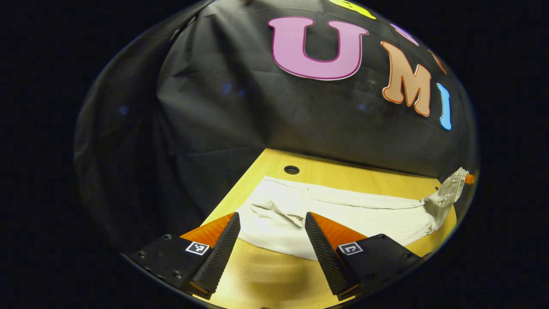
Please tell me the depth of the spot at (254, 68) as seen from the camera.
A. 0.371 meters
B. 0.184 meters
-> A.
What's the distance from my viewpoint to the spot at (339, 170)?
A. 0.678 meters
B. 0.462 meters
-> B.
Need to know the nearer one: the spot at (183, 220) or the spot at (308, 95).
A. the spot at (183, 220)
B. the spot at (308, 95)
-> B.
Which is nearer in depth, the spot at (202, 62) or the spot at (330, 249)?
A. the spot at (330, 249)
B. the spot at (202, 62)
-> A.
